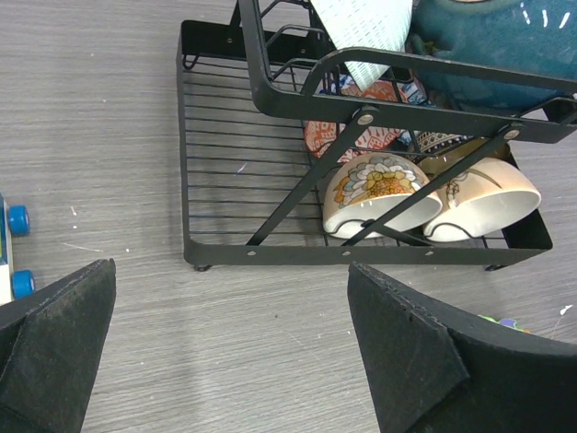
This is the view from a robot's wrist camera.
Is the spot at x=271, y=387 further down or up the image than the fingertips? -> The spot at x=271, y=387 is further down in the image.
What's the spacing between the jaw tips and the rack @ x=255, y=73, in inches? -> Something like 4.0 inches.
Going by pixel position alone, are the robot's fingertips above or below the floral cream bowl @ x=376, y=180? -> The robot's fingertips appear below the floral cream bowl @ x=376, y=180 in the image.
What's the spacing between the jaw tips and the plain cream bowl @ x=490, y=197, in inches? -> Something like 14.3 inches.
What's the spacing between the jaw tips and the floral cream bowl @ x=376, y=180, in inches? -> Something like 10.1 inches.
